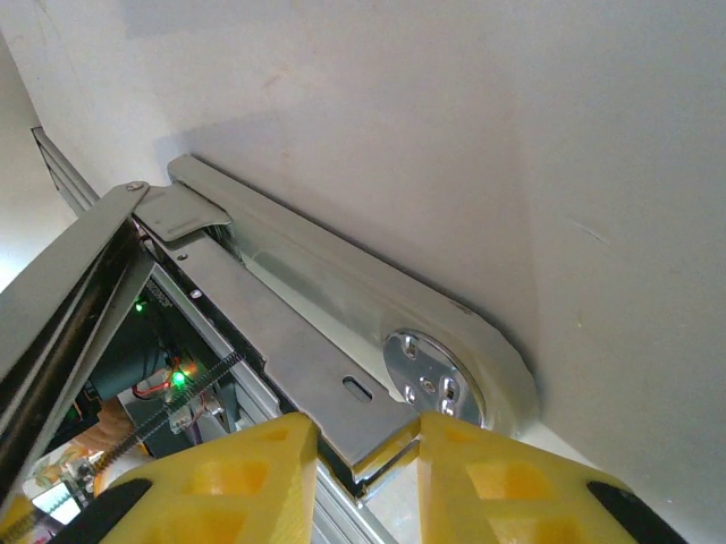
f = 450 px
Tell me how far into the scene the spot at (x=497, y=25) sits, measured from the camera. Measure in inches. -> around 2.5 inches
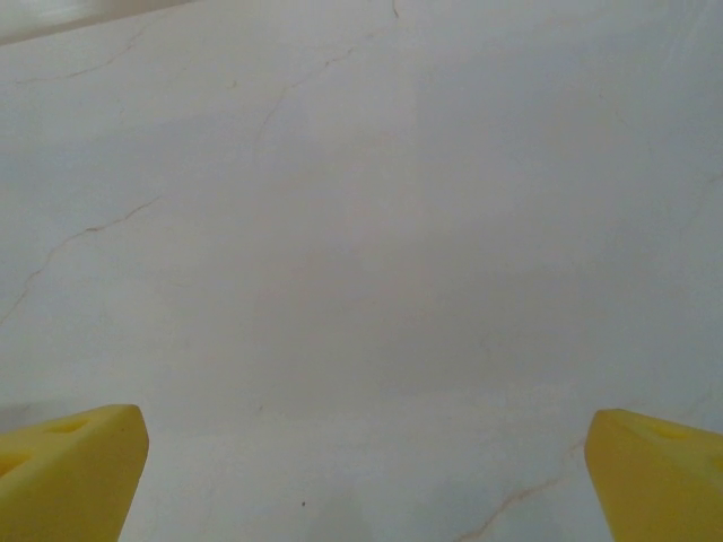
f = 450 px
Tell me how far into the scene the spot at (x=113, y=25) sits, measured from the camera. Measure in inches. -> around 14.9 inches
